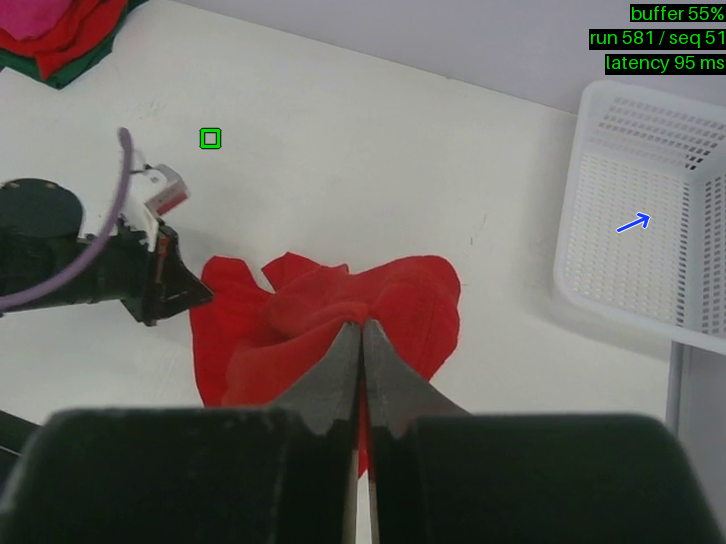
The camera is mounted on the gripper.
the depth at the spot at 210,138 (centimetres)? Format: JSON {"answer_cm": 68.6}
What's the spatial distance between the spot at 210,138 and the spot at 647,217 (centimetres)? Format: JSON {"answer_cm": 67.2}
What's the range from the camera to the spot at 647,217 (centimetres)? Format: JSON {"answer_cm": 65.1}
